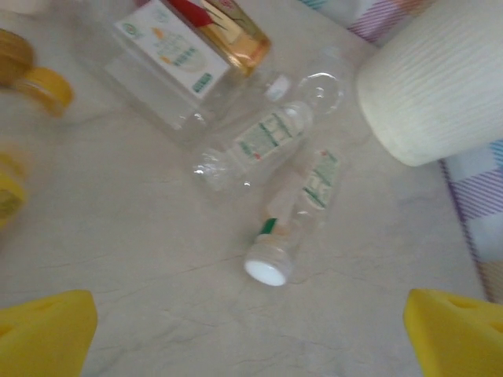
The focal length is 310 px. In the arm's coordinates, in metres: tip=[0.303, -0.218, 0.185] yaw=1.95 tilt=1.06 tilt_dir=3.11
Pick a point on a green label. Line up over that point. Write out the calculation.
Green label: at (260, 145)
Spot straight below the gripper: (108, 328)
Error right in the picture ≈ 0.082 m
Error up in the picture ≈ 0.146 m
Picture right, in the arm's axes = (cos(yaw), sin(yaw)) = (cos(1.95), sin(1.95)) = (-0.370, 0.929)
Picture up, in the arm's axes = (-sin(yaw), cos(yaw)) = (-0.929, -0.370)
Move = error right · picture right + error up · picture up = 0.082 · (-0.370, 0.929) + 0.146 · (-0.929, -0.370) = (-0.166, 0.022) m
New position = tip + move = (0.303, -0.218) + (-0.166, 0.022) = (0.137, -0.196) m
Length of the move = √((-0.166)² + 0.022²) = 0.167 m
Lined up before the move (within 0.02 m)? 0.167 ≥ 0.02, so no
